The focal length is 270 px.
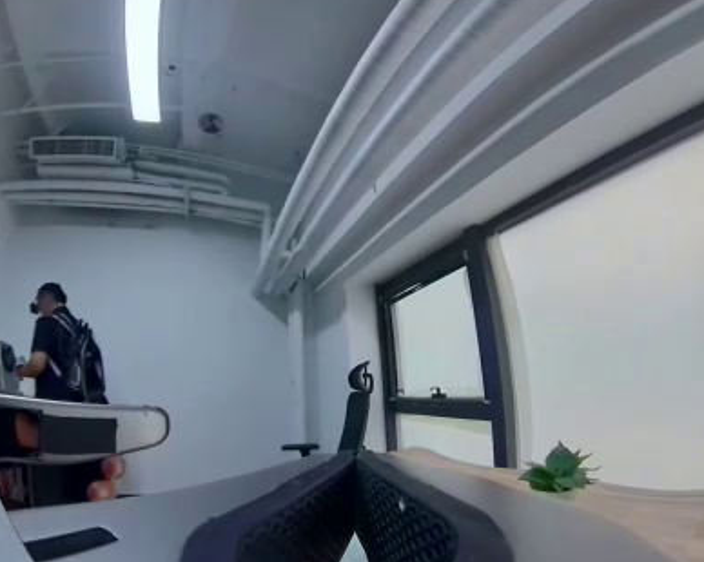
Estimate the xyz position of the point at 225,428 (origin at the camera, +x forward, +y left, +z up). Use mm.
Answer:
(2053, 1115, -1261)

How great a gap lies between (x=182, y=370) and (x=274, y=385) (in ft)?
2.773

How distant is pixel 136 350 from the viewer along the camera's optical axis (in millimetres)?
2004

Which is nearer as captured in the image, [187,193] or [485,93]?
[485,93]

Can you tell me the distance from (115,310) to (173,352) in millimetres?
687

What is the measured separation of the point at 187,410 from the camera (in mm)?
1987

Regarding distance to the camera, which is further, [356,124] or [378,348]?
[378,348]

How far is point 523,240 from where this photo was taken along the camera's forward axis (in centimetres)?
114.0

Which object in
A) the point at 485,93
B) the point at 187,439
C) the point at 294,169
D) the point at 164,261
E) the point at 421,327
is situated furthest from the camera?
the point at 294,169

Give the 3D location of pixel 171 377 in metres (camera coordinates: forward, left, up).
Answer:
(2.039, 1.579, -0.801)

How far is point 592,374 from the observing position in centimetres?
77.5

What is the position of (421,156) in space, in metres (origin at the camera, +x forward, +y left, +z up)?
(1.185, -0.309, 0.565)

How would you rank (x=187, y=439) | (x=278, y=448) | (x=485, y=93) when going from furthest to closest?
(x=278, y=448)
(x=187, y=439)
(x=485, y=93)

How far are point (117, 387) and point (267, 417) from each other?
137.1 cm

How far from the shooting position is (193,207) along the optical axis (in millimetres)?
2441

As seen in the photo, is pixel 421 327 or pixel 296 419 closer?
pixel 421 327

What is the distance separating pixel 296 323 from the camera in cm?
238.9

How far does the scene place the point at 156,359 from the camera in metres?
2.046

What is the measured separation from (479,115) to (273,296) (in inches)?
91.17

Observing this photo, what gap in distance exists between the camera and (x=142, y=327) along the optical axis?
209.7 centimetres

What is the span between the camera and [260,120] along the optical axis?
2.269 meters

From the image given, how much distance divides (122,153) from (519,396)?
132.56 inches

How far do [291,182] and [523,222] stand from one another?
2.332 meters
